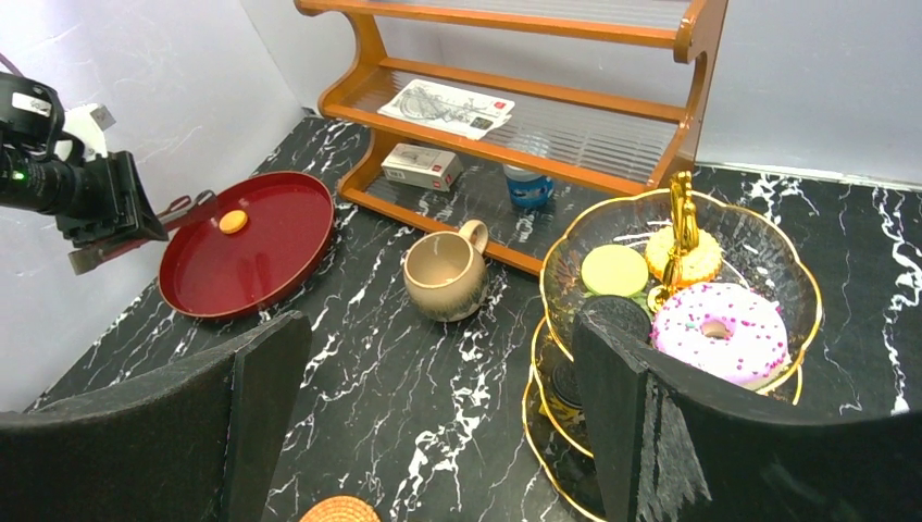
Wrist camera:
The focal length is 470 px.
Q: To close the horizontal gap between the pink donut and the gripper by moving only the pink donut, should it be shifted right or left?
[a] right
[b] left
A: b
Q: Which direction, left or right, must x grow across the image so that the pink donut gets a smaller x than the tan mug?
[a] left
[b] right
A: a
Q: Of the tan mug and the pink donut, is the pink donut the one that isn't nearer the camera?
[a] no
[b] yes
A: a
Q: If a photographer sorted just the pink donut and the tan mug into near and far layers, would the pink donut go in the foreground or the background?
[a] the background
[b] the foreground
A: b
